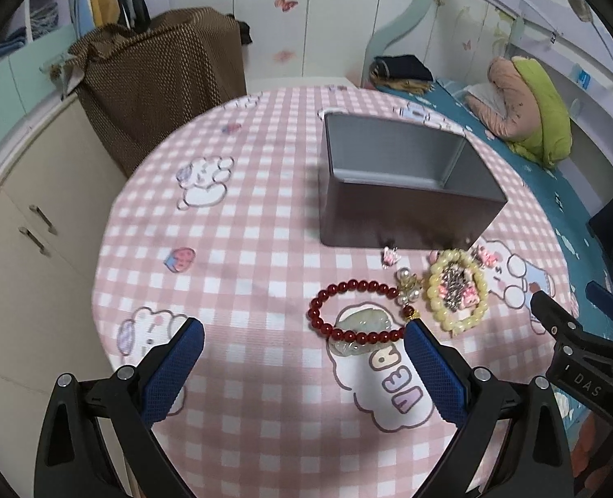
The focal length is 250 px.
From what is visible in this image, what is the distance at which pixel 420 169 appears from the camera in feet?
0.770

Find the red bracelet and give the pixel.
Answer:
[356,310]

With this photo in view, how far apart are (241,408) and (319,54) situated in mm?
1588

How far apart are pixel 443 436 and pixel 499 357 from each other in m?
0.080

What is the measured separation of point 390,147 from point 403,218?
92 mm

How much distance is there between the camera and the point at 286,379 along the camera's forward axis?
13.9 centimetres

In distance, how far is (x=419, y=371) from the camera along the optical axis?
0.090 metres

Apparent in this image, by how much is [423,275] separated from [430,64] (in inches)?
68.54

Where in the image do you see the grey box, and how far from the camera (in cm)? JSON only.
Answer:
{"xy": [406, 215], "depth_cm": 16.3}

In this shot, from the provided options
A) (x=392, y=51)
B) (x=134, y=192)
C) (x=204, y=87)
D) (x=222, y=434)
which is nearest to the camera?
(x=222, y=434)

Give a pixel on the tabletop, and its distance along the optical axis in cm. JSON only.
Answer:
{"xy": [243, 233], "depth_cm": 19.8}

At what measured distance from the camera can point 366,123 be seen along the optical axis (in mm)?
197

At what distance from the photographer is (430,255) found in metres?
0.191

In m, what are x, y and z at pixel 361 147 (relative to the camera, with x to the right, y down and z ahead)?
(0.052, -0.096, 0.219)

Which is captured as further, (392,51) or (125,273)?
(392,51)

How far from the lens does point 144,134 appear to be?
26.17 inches

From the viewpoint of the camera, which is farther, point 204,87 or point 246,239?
point 204,87

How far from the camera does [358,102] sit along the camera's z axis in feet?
1.161

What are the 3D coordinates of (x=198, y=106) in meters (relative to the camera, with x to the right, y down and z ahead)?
(-0.321, -0.427, 0.613)

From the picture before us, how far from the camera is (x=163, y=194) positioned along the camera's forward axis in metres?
0.222
